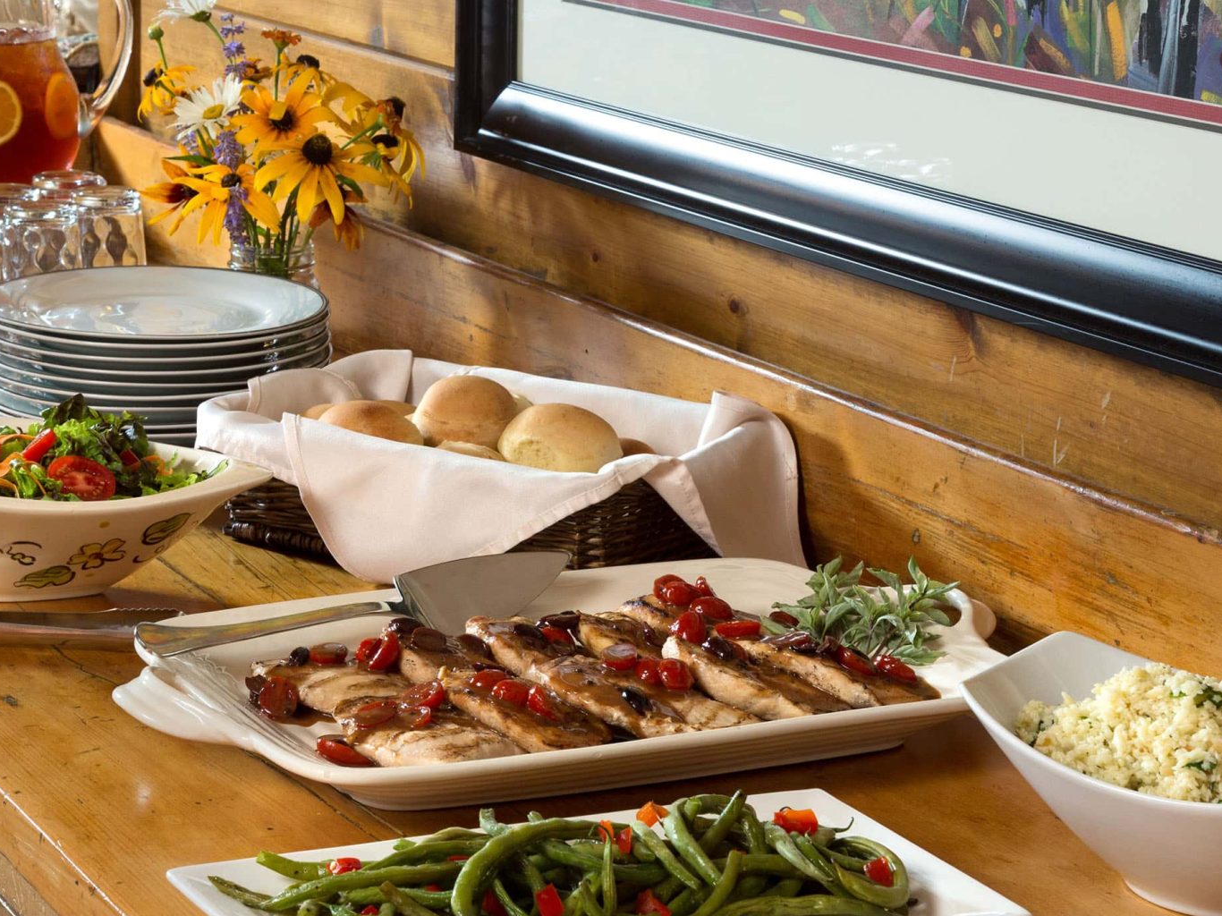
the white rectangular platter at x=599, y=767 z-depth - 1.5 m.
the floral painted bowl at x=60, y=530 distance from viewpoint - 1.8 m.
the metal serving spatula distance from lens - 1.7 m.
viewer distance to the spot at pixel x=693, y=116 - 2.0 m.
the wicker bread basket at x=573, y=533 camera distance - 1.8 m.
